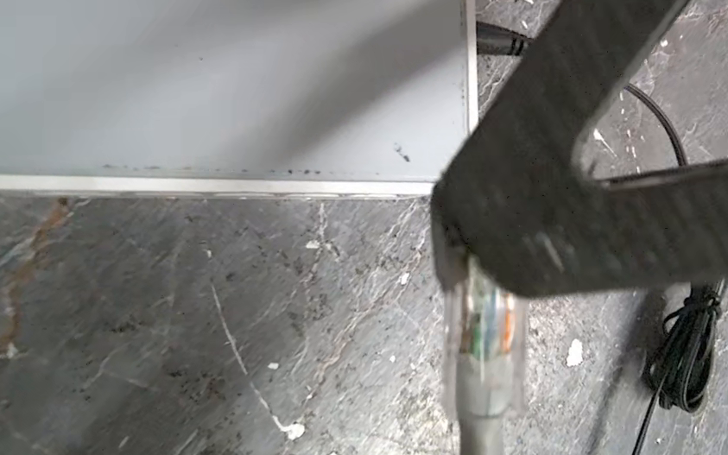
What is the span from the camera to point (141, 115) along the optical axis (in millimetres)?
116

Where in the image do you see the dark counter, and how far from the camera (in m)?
(15, 403), 0.131 m

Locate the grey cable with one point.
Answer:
[477,435]

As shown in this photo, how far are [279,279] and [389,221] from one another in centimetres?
3.1

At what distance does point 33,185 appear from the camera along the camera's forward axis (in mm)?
112

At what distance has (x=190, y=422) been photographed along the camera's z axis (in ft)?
0.459

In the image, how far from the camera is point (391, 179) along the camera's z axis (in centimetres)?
13.1

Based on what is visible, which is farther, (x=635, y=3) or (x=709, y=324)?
(x=709, y=324)

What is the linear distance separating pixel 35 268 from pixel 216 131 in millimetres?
45

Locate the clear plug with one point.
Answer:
(486, 340)

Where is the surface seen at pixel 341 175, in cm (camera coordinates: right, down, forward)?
(-0.4, -1.1, 12.7)

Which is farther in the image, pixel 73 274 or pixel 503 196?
pixel 73 274

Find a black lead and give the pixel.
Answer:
(499, 42)

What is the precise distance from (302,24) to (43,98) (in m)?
0.047

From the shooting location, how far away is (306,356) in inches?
5.81

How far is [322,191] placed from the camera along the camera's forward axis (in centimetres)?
12.6

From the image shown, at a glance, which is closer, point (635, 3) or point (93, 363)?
point (635, 3)

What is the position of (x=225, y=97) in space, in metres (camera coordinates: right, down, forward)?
(-0.026, -0.025, 0.120)

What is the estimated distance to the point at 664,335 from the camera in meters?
0.184

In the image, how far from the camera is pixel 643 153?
183 mm

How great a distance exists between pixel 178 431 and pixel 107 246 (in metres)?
0.040
